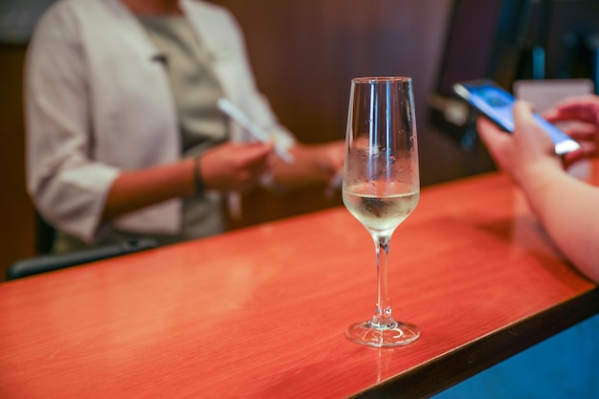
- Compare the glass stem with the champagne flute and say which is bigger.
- the champagne flute
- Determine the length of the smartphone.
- 0.151 metres
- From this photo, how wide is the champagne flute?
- 0.060 metres
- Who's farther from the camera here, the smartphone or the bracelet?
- the bracelet
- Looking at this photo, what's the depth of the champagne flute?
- 0.766 metres
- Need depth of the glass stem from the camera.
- 0.798 metres
